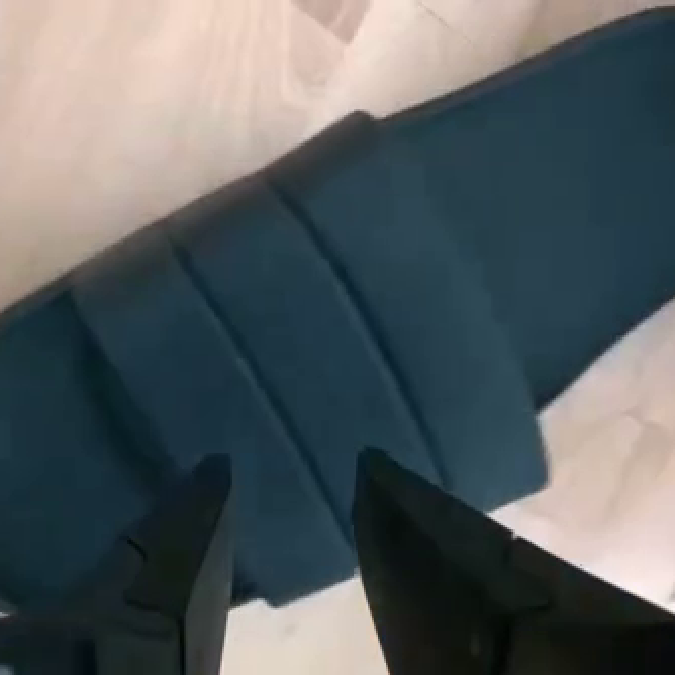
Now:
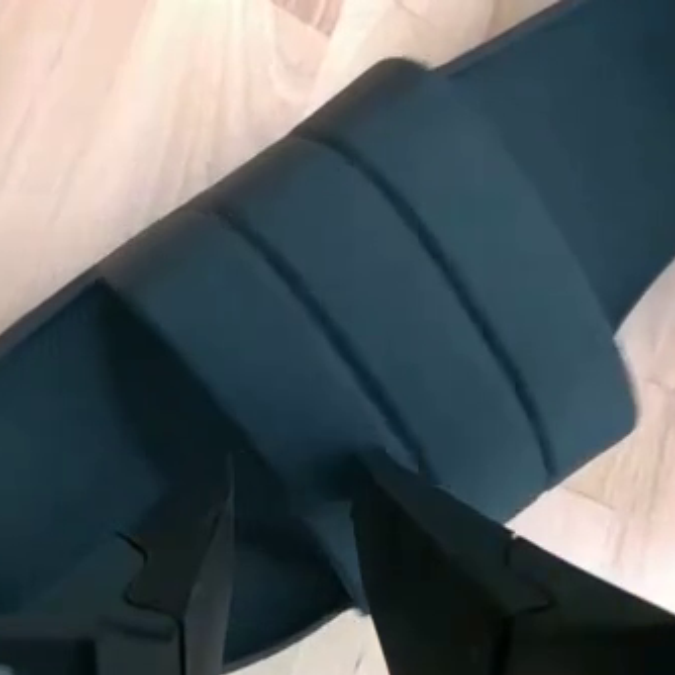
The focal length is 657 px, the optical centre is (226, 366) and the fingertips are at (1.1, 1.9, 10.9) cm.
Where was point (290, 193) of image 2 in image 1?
[238, 244]
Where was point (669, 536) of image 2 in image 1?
[619, 558]
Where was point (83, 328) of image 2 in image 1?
[58, 332]
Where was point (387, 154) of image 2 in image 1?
[333, 215]
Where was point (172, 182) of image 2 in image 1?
[173, 180]
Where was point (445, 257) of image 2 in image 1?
[379, 324]
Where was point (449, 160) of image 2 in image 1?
[389, 231]
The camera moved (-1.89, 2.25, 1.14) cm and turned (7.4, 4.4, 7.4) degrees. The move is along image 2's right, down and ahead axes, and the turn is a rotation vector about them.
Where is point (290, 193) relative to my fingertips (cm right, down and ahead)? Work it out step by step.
Same point in image 1: (238, 244)
Lens distortion: small
Corrected for the turn = (238, 244) rotated by (-7.4, -4.4, -7.4) degrees = (178, 333)
Shift in y = 333 - 193 = 140 px
Pixels from centre = 333 - 366 = -33 px
Depth = (focal length × move down - pixels from centre × move ahead) / shift = (657 × 2.25 - (-33) × 1.14) / 140 = (1478.25 - (-37.62)) / 140 = 1515.87 / 140 = 10.8 cm
Right of the camera = (x - centre x) × depth / focal length = (290 - 226) × 10.8 / 657 = 1.1 cm
Down from the camera = (y - centre y) × depth / focal length = (193 - 366) × 10.8 / 657 = -2.8 cm
Offset = (right, down, depth) - fingertips = (1.1, -2.8, 10.8) - (1.1, 1.9, 10.9) = (0.0, -4.7, -0.1) cm
Between the fingers? no
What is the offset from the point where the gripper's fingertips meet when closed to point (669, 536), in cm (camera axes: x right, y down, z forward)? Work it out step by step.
Same point in image 1: (619, 558)
Lens distortion: small
Corrected for the turn = (619, 558) rotated by (-7.4, -4.4, -7.4) degrees = (594, 593)
Shift in x = 594 - 669 = -75 px
Pixels from centre = 594 - 226 = 368 px
Depth = (focal length × move right - pixels from centre × move ahead) / shift = (657 × (-1.89) - 368 × 1.14) / (-75) = (-1241.73 - 419.52) / (-75) = -1661.25 / (-75) = 22.1 cm
Right of the camera ≈ 15.1 cm
Down from the camera ≈ 5.8 cm
Offset = (right, down, depth) - fingertips = (15.1, 5.8, 22.1) - (1.1, 1.9, 10.9) = (14.0, 3.9, 11.2) cm
Between the fingers? no
